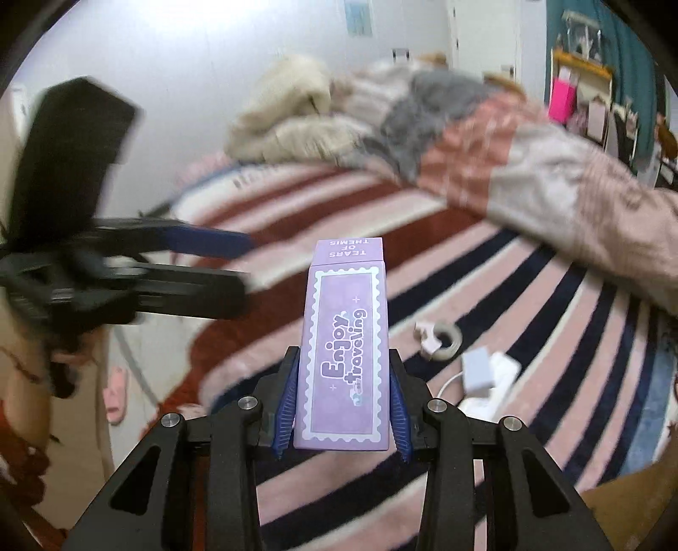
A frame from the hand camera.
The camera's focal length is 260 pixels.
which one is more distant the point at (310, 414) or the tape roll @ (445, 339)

tape roll @ (445, 339)

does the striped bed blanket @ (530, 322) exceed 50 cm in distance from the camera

no

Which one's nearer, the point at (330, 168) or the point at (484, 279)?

point at (484, 279)

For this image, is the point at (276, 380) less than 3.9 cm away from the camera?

no

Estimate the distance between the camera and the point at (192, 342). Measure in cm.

28.8

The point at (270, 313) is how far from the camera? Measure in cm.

29.9

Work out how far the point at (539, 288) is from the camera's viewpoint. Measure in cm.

28.4

